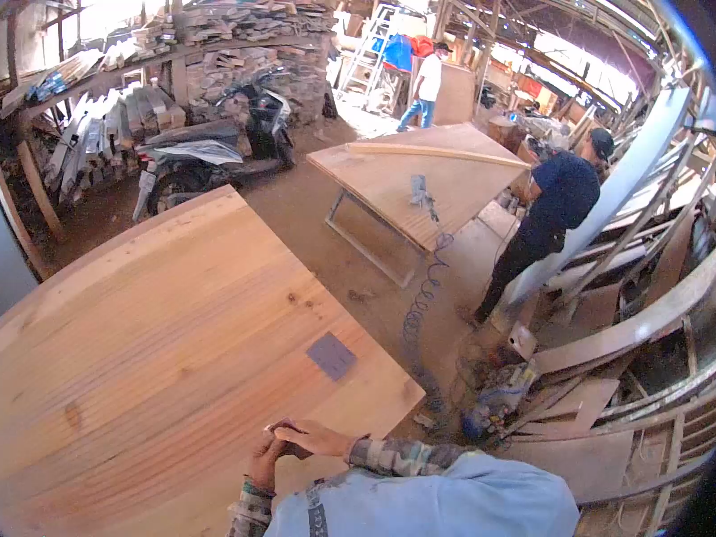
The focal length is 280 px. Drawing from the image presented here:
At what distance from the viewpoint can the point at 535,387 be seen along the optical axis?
119.7 centimetres

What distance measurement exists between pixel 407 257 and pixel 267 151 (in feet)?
4.859

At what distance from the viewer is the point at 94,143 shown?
1.311 m

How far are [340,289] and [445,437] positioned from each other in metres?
1.114

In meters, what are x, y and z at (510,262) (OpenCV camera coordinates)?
(1.033, -0.037, 1.651)

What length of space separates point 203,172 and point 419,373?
2028 millimetres

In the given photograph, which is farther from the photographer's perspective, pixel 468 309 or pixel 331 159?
pixel 468 309

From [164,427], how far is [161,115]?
7.968ft

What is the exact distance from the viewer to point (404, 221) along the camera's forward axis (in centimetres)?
126.0

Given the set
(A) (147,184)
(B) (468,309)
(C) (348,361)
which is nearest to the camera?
(C) (348,361)

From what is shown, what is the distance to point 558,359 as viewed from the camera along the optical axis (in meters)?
1.276

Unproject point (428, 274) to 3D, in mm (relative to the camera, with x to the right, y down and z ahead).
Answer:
(478, 40, 1831)

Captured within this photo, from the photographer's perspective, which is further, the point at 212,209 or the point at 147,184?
the point at 147,184

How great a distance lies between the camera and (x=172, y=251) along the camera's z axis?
0.766 meters

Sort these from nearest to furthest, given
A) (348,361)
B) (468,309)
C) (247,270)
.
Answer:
1. (348,361)
2. (247,270)
3. (468,309)

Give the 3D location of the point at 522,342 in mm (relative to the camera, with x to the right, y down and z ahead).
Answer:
(1058, 459, 1480)

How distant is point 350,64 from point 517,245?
13.951 ft

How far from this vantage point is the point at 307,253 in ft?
6.374

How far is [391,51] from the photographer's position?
338.9 cm

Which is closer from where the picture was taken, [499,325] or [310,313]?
[310,313]

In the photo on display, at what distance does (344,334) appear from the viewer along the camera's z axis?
0.762m

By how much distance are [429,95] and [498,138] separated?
1.193 meters

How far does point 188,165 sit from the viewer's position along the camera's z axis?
1.505 m
